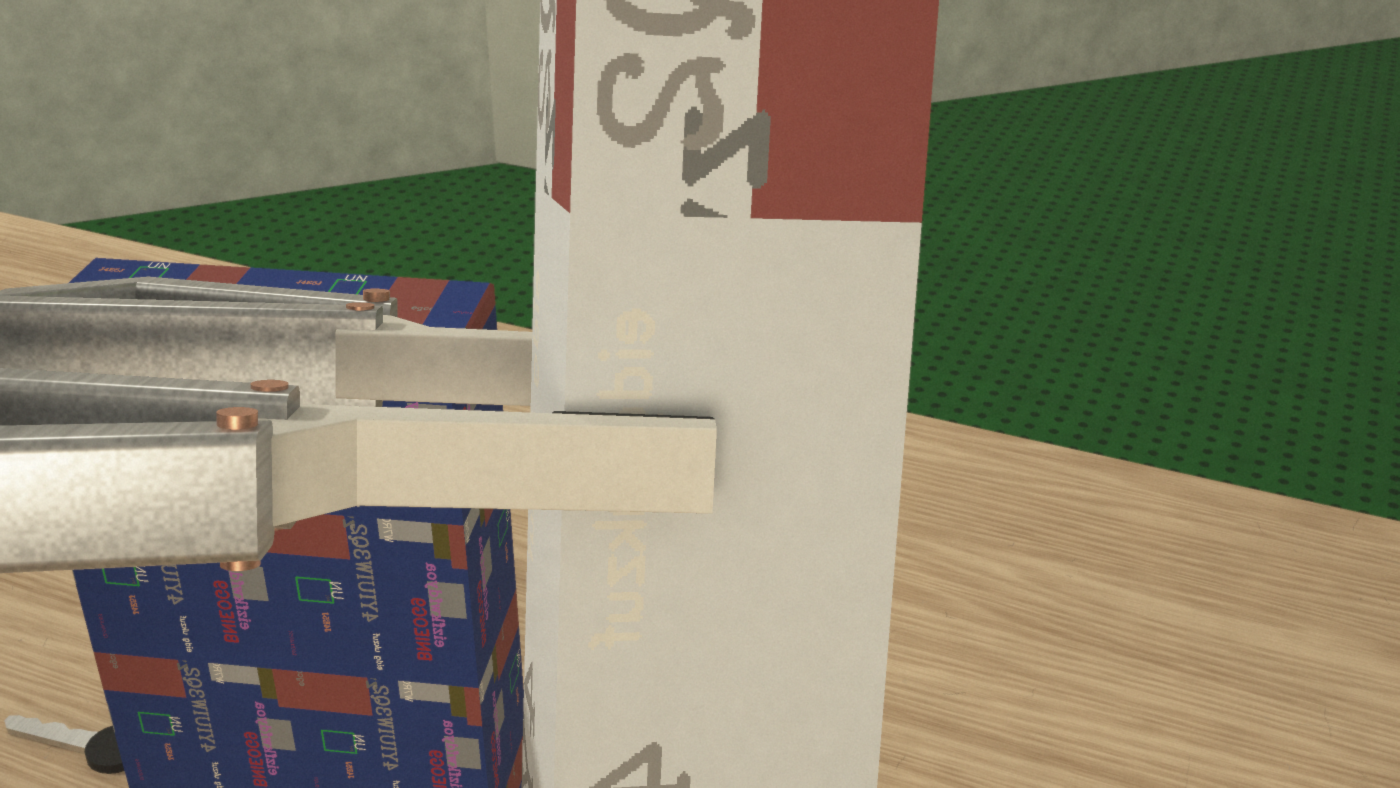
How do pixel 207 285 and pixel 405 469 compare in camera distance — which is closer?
pixel 405 469

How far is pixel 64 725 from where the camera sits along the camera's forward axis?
19.51 inches

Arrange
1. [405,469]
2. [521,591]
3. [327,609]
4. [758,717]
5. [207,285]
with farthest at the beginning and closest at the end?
[521,591]
[327,609]
[207,285]
[758,717]
[405,469]

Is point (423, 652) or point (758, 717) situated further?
point (423, 652)

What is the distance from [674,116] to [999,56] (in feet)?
10.848

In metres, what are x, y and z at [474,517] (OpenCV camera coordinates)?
(-0.055, 0.030, 0.366)

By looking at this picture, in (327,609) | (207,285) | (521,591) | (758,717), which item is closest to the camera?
(758,717)

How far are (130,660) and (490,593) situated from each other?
9.6 centimetres

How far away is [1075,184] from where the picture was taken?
9.682 ft

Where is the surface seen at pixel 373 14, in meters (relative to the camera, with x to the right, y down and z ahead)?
(-0.603, -0.701, 2.796)

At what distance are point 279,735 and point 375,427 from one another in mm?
243

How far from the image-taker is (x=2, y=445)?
0.160 m

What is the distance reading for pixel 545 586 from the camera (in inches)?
8.45

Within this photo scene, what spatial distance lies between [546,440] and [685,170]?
38 millimetres

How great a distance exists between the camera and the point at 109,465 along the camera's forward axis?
163 mm

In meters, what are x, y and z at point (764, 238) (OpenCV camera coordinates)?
(0.008, -0.020, 0.194)

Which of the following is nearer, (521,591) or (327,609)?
(327,609)

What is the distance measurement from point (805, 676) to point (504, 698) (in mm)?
219

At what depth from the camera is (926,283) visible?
2582 mm

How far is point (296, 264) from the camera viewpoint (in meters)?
2.634

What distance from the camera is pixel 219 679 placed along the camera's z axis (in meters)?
0.393

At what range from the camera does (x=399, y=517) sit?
358 millimetres

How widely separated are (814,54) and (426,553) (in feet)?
0.677
